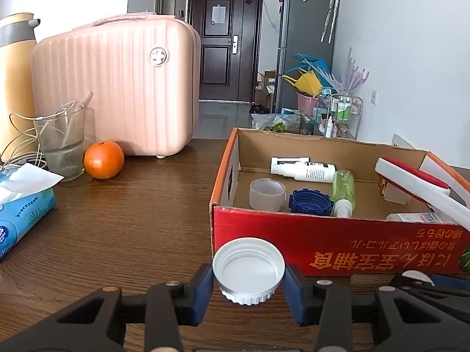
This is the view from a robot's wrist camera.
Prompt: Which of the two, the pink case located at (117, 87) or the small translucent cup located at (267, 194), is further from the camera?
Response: It's the pink case.

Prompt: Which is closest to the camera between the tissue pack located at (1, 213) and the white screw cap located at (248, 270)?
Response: The white screw cap is closer to the camera.

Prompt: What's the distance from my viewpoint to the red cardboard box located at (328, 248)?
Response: Its depth is about 23.7 centimetres.

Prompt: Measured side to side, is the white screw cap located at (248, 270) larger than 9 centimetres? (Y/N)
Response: N

